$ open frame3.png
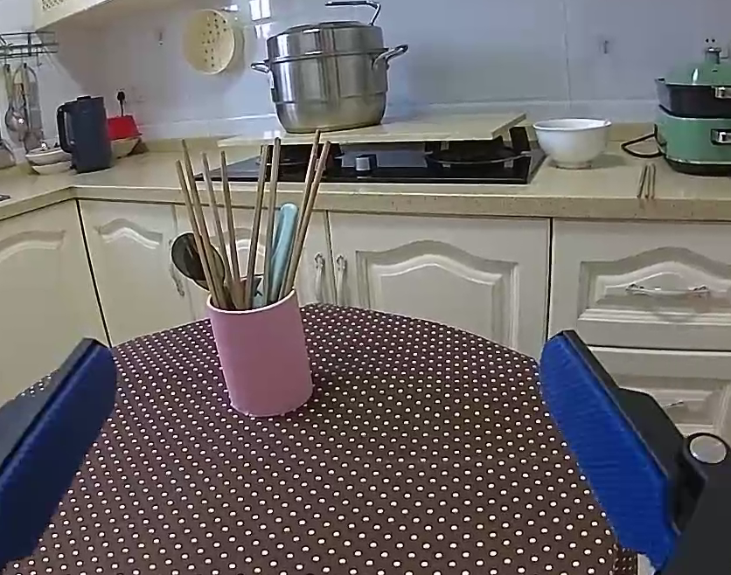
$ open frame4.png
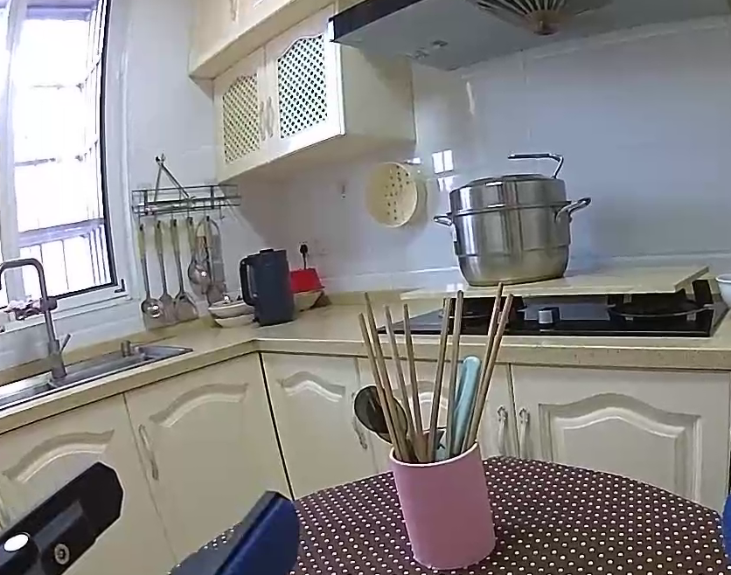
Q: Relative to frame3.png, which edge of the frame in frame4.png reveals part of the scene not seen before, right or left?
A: Left
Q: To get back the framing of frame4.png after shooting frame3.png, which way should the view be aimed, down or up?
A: Up
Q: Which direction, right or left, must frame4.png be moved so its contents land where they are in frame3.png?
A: Left
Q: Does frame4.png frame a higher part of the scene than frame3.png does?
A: Yes
